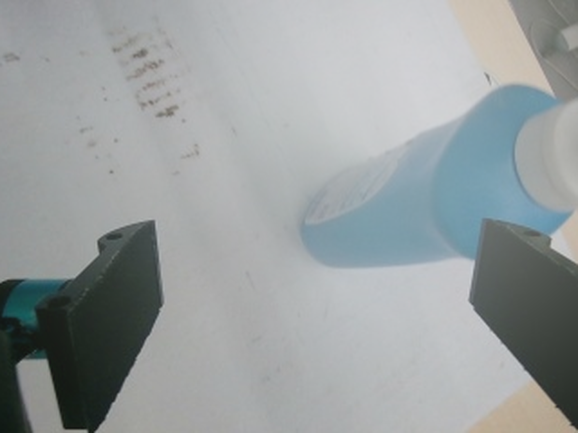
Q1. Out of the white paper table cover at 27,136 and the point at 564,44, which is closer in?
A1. The white paper table cover at 27,136.

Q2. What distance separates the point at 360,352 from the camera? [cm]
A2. 29.0 cm.

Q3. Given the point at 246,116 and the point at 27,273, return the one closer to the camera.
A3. The point at 27,273.

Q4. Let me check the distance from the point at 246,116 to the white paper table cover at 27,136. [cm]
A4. 14.4 cm.

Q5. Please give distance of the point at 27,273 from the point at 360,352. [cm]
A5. 23.0 cm.

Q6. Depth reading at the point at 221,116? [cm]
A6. 28.1 cm.

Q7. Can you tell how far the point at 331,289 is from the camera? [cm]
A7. 29.0 cm.

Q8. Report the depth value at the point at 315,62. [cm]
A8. 30.7 cm.

